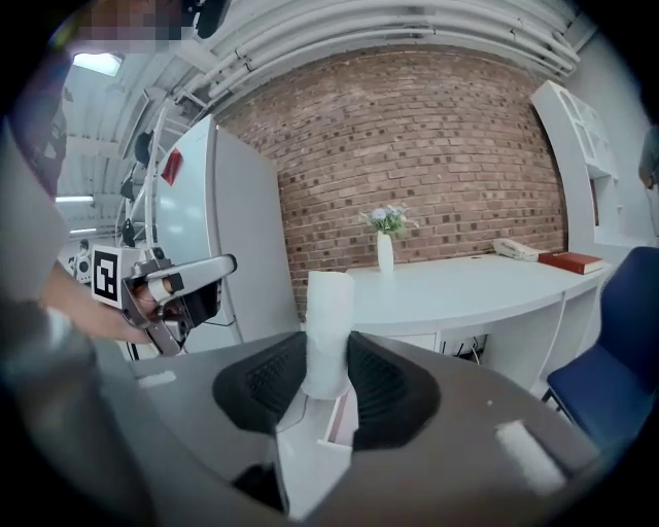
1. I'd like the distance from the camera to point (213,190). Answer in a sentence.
It's about 47.4 cm away.
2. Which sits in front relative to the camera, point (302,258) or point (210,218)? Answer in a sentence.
It looks like point (210,218) is nearer.
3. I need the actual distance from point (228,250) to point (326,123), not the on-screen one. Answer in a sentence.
It comes to 102.7 cm.
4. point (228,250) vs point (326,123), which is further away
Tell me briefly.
point (326,123)
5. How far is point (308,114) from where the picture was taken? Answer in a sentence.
Point (308,114) sits about 88.9 cm away.
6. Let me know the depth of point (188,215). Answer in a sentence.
The depth is 46.8 cm.
